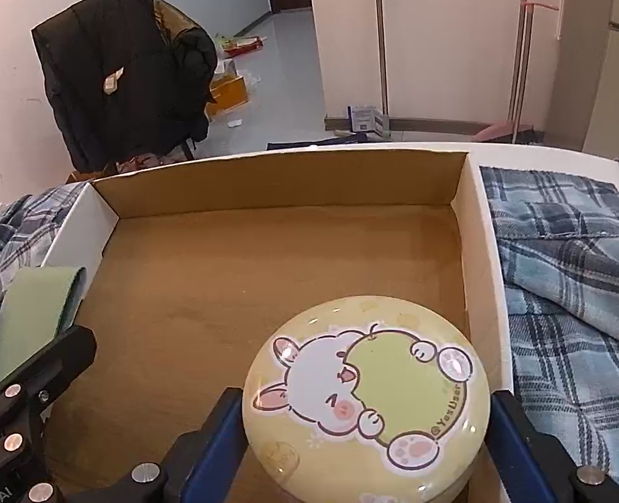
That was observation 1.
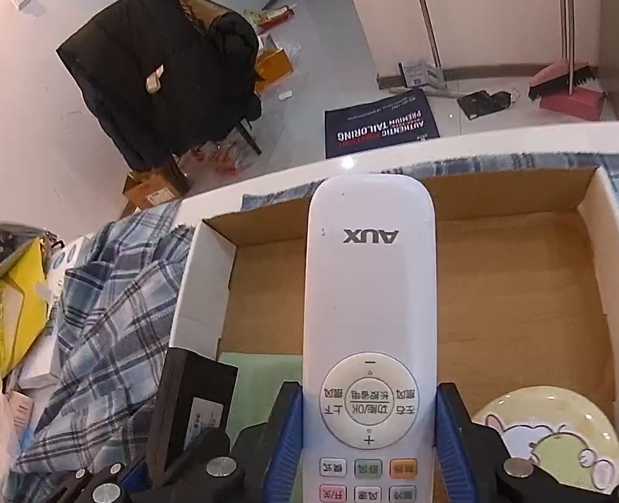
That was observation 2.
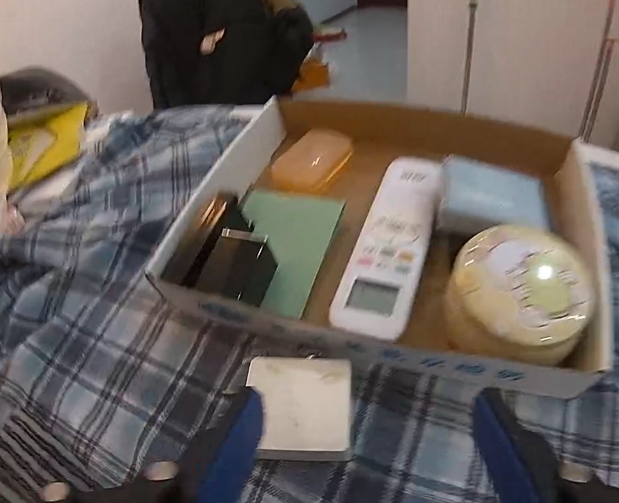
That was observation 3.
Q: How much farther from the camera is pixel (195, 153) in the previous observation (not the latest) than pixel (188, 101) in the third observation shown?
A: 44.4 centimetres
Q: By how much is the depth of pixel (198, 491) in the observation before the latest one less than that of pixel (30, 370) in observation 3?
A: 14.7 centimetres
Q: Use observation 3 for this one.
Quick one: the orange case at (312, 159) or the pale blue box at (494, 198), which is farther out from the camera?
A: The orange case
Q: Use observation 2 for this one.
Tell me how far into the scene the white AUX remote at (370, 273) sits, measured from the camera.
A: 11.7 centimetres
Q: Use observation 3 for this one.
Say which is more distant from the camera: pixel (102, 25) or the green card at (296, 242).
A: Pixel (102, 25)
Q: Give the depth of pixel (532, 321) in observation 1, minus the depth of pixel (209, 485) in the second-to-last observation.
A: 10.6 centimetres
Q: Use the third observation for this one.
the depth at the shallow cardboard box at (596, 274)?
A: 16.3 centimetres
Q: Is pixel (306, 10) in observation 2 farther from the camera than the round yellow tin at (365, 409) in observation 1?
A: Yes
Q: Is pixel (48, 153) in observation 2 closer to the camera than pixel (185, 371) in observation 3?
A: No
